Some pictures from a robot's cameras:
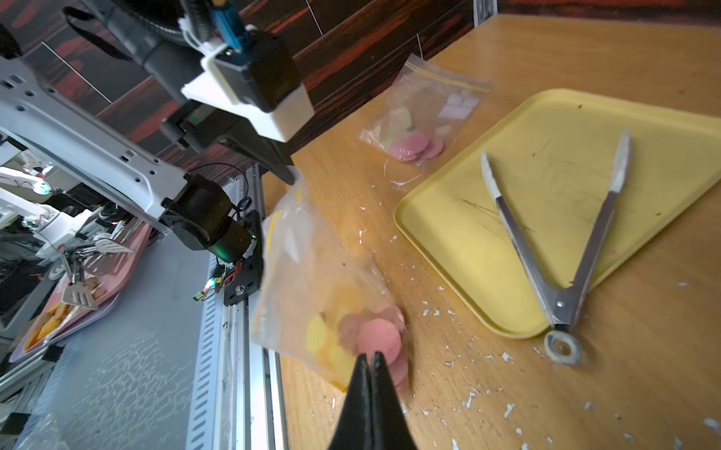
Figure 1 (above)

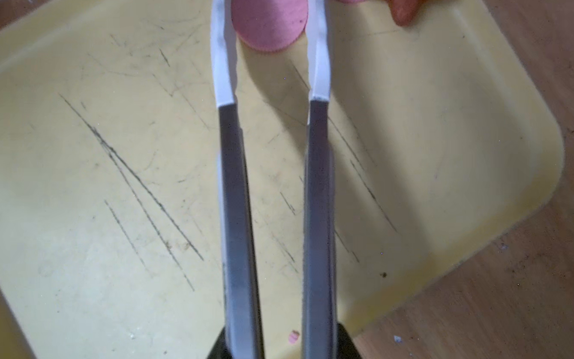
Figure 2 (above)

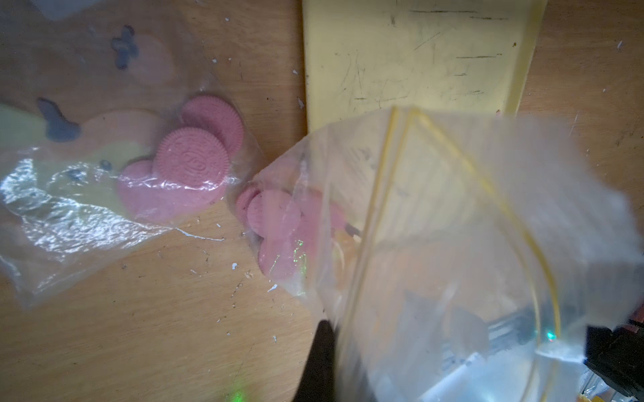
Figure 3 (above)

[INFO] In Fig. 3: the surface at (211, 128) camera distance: 0.17 m
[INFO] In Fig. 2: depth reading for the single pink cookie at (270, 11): 0.16 m
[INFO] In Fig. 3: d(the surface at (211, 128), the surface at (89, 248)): 0.12 m
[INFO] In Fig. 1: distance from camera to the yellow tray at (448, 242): 0.31 m
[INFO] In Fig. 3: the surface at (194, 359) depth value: 0.23 m
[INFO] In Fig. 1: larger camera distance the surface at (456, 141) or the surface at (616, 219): The surface at (456, 141)
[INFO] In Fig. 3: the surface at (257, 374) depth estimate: 0.27 m
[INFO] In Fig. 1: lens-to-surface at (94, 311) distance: 0.56 m
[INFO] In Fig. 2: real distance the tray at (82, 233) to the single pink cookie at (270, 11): 0.15 m
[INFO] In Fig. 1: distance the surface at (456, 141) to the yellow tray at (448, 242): 0.19 m
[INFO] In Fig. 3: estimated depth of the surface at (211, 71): 0.16 m
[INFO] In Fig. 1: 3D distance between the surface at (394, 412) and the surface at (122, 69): 0.73 m
